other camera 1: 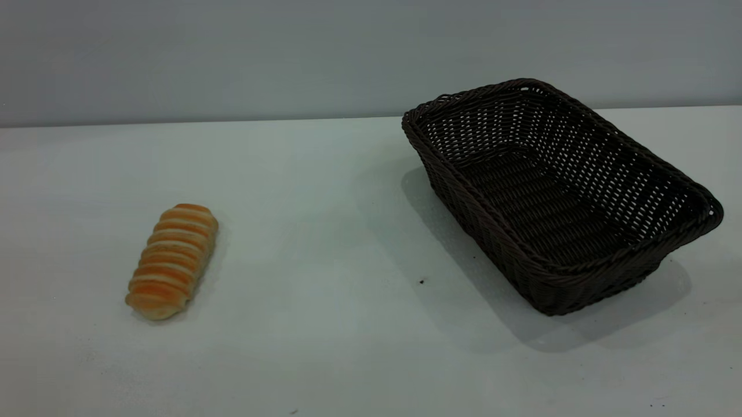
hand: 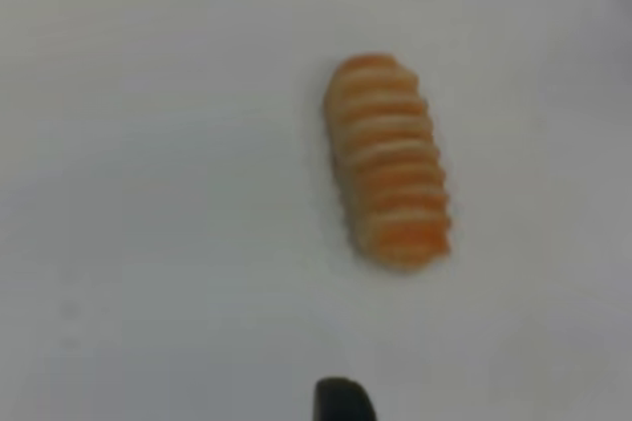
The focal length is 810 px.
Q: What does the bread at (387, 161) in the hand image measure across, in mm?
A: Probably around 65mm.
